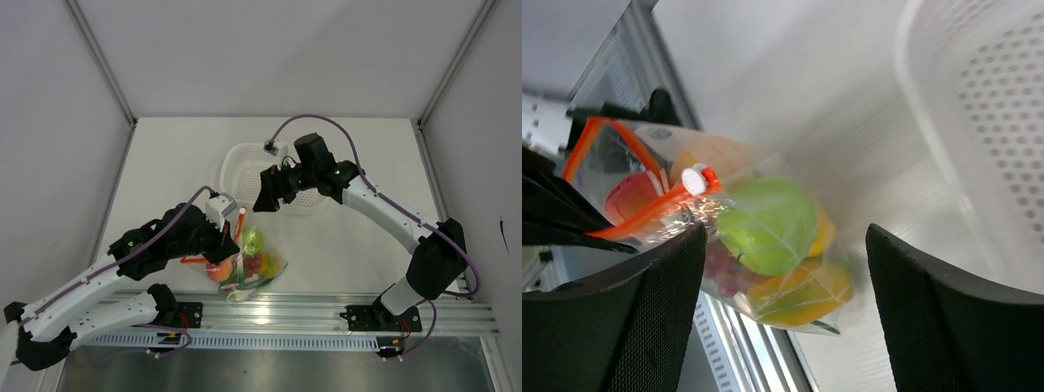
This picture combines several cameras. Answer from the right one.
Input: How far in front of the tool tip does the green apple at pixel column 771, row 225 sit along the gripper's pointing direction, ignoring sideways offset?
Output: about 55 millimeters
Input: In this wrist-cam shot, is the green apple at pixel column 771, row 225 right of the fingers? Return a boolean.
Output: false
